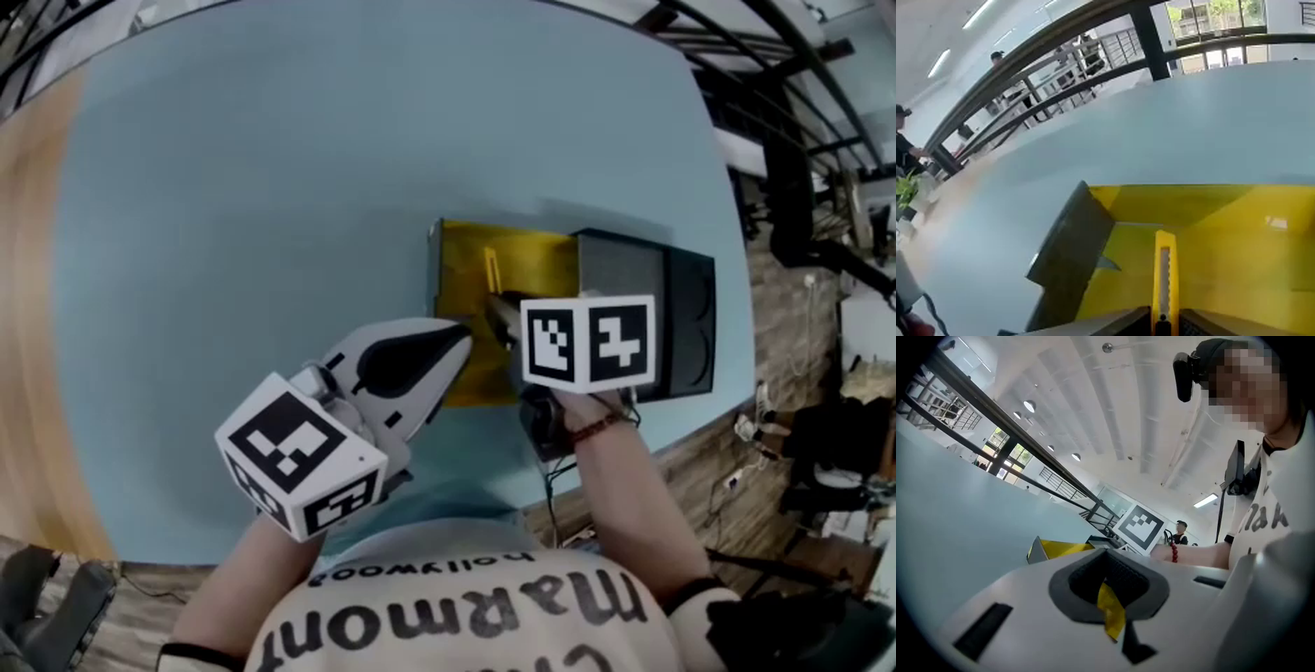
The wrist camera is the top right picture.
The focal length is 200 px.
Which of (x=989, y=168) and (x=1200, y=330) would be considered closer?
(x=1200, y=330)

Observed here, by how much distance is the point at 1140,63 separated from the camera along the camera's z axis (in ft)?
2.092

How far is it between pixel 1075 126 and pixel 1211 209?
1.337ft

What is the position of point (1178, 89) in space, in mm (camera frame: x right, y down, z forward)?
(141, -169, 385)

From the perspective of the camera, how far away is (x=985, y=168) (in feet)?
2.221

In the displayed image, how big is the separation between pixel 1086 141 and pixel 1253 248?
1.041ft

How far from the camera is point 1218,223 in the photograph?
0.111 m

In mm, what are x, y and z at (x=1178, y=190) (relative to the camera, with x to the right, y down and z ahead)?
(44, 13, 115)

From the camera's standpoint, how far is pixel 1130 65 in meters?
0.654

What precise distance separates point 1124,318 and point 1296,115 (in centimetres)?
28.6

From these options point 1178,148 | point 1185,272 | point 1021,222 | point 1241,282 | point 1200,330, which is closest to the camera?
point 1200,330

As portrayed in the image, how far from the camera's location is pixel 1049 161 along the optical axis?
382 millimetres

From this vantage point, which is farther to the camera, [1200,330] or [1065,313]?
[1065,313]

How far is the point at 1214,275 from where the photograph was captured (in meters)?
0.094

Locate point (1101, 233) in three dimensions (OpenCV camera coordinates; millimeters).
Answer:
(-5, 52, 155)

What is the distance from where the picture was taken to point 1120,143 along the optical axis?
30.0cm

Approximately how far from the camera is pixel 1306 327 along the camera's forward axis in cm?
4.3

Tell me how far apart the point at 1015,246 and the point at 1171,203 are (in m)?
0.213

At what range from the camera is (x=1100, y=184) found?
24.5cm

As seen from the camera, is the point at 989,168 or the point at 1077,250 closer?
the point at 1077,250

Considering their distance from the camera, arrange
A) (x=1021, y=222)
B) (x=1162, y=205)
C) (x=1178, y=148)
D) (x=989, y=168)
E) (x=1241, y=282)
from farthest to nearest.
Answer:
(x=989, y=168)
(x=1021, y=222)
(x=1178, y=148)
(x=1162, y=205)
(x=1241, y=282)

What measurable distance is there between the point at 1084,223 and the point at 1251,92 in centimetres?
31.8

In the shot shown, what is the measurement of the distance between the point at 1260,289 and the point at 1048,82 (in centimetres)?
311.3
